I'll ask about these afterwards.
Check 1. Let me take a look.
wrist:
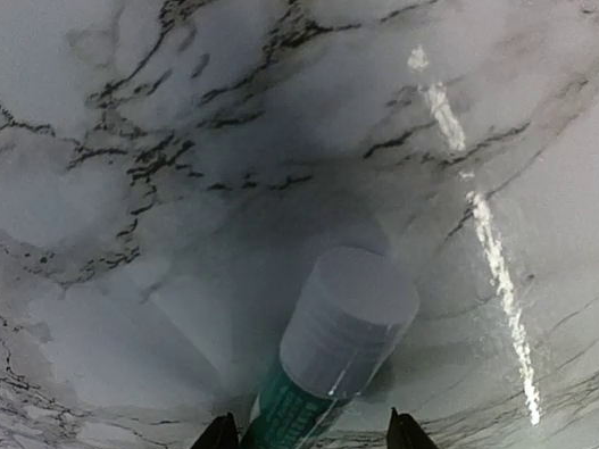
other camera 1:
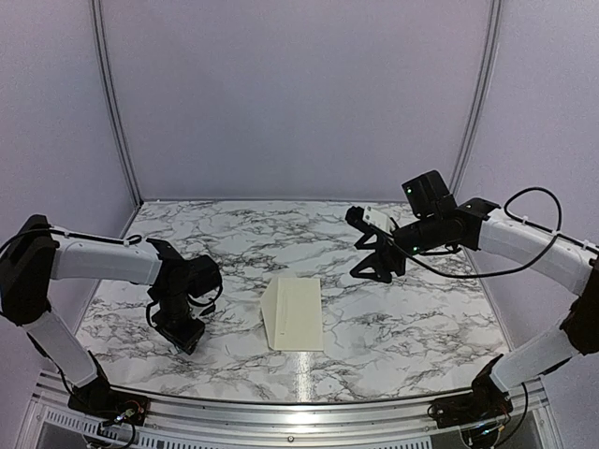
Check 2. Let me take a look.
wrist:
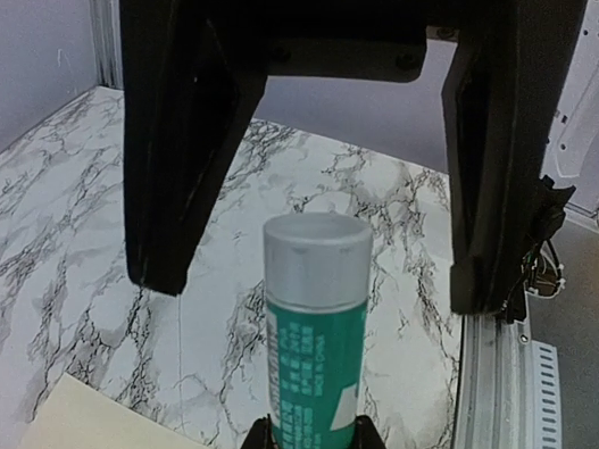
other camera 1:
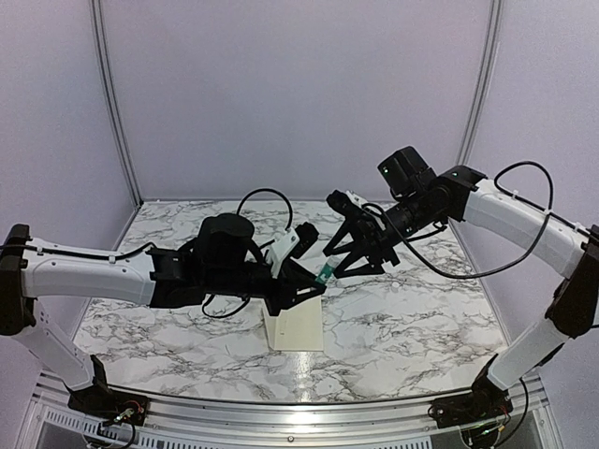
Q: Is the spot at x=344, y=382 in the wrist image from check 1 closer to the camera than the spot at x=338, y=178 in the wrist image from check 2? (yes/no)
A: yes
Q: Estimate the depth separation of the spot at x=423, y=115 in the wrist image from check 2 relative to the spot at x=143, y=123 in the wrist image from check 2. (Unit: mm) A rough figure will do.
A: 525
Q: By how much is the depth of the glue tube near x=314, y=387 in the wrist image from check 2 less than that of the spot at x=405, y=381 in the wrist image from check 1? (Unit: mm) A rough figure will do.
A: 27
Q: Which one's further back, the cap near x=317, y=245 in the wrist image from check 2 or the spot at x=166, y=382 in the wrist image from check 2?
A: spot at x=166, y=382 in the wrist image from check 2
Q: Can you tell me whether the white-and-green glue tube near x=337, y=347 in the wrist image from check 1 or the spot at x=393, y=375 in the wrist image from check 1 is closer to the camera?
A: white-and-green glue tube near x=337, y=347 in the wrist image from check 1
